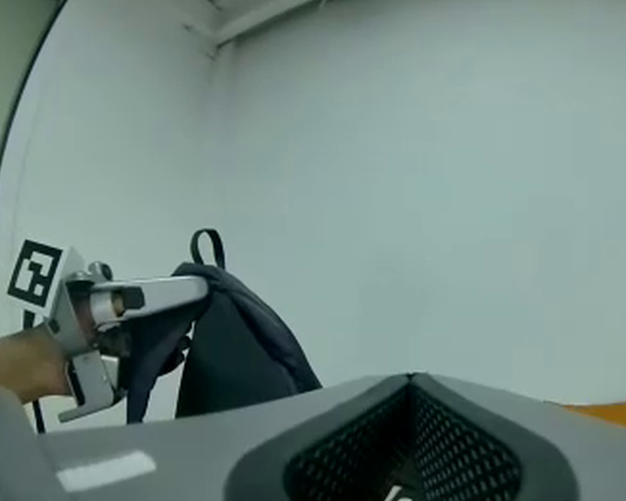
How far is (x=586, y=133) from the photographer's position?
0.776m

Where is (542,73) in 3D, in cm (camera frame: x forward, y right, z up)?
(88.9, 96.5, 81.9)

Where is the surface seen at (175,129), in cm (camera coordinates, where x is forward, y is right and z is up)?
(191.5, -95.2, 77.5)

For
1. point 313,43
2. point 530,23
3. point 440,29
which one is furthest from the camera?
point 313,43

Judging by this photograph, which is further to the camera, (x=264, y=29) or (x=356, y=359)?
(x=264, y=29)

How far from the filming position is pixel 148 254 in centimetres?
178.7

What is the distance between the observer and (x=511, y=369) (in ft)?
3.019

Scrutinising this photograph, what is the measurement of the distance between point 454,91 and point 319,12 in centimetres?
118.4

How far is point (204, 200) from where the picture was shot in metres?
1.991

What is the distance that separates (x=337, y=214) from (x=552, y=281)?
100.9cm

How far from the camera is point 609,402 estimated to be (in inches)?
26.34

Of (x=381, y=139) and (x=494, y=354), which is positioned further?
(x=381, y=139)

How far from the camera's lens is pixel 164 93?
5.989 ft

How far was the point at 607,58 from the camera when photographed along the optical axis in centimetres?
69.3

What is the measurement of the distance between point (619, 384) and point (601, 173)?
0.880m

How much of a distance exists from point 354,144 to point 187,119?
1.285 meters

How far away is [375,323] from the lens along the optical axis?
1255 mm

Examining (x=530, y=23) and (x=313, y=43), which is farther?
(x=313, y=43)

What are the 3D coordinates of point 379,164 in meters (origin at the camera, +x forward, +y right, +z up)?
(1.313, 0.296, 0.409)

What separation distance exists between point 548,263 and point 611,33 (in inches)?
48.02

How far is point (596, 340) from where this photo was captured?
2.389ft

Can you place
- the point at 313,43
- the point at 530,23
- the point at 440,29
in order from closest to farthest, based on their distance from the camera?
1. the point at 530,23
2. the point at 440,29
3. the point at 313,43

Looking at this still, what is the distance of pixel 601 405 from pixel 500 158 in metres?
1.126
